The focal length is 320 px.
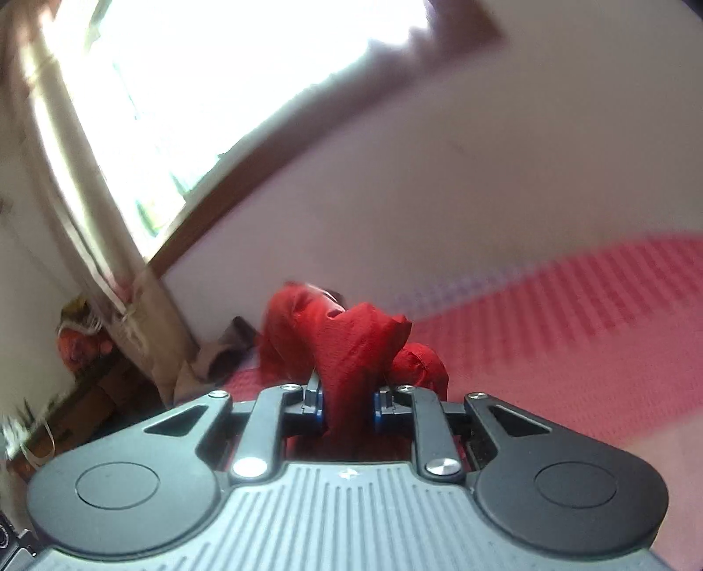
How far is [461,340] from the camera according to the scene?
42.2 cm

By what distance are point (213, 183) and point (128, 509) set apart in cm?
75.9

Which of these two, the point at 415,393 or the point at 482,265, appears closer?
the point at 415,393

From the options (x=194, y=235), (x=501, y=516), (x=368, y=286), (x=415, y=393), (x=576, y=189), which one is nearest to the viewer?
(x=501, y=516)

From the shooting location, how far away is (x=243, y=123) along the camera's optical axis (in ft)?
2.128

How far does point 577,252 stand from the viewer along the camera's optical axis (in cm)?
39.2

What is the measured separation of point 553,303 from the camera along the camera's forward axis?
361 millimetres

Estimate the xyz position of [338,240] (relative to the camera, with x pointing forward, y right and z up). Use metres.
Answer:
(0.598, -0.013, 0.099)

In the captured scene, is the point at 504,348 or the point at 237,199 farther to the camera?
the point at 237,199

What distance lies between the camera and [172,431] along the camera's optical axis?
0.235 ft

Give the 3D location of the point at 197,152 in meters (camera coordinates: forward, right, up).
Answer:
(0.773, -0.398, 0.382)

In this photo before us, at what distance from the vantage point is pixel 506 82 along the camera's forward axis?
327 mm

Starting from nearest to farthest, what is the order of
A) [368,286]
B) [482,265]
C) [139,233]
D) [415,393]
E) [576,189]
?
[415,393]
[576,189]
[482,265]
[368,286]
[139,233]

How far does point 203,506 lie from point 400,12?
0.538 meters

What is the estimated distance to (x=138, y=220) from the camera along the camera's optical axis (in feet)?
3.395

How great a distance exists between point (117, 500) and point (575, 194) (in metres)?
0.507

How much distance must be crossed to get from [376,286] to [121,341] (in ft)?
3.274

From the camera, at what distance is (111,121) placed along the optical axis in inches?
34.41

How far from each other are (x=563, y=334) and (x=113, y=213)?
125.7cm

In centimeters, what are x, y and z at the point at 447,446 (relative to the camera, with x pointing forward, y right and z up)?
(6.5, 2.2, -3.3)

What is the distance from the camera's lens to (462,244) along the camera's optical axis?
0.488m

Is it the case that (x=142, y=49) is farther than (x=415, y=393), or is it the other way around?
(x=142, y=49)

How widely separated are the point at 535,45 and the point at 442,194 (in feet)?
0.870
